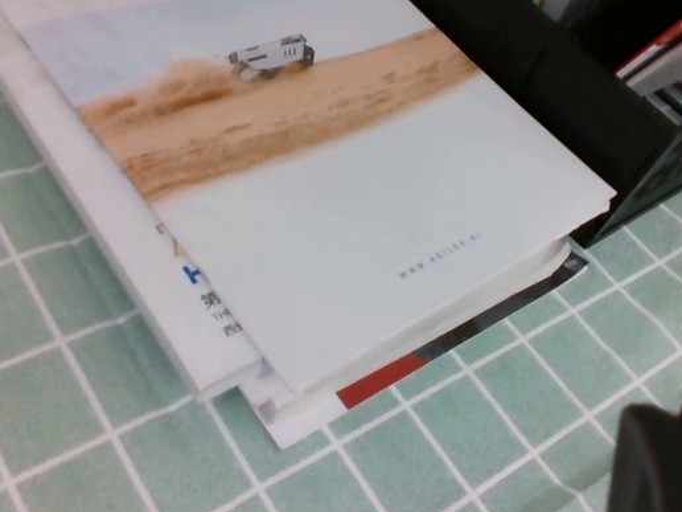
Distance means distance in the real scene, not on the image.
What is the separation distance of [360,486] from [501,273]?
11.7 centimetres

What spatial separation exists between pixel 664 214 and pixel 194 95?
297 mm

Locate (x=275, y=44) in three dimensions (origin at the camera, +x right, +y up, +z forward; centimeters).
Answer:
(-3.5, 11.5, 43.1)

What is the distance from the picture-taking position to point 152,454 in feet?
1.064

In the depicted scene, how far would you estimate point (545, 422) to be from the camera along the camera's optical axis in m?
0.380

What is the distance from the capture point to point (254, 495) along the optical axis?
1.064ft

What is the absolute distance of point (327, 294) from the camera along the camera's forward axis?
33.8 centimetres

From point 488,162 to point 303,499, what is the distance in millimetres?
193

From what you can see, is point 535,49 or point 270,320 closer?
point 270,320

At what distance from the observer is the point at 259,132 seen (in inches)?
15.22

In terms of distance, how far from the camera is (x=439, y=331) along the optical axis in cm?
38.7

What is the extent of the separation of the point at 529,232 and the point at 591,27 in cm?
16.8

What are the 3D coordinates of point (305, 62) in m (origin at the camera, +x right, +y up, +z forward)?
(-0.019, 0.104, 0.427)

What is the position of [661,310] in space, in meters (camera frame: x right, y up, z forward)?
(0.178, -0.030, 0.446)

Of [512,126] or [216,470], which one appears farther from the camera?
[512,126]

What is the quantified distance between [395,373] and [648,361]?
143 mm

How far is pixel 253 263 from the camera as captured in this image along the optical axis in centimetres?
33.8

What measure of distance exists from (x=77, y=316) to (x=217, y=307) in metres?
0.072

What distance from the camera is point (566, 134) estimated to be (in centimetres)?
44.1

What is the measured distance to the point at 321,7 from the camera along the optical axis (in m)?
0.460
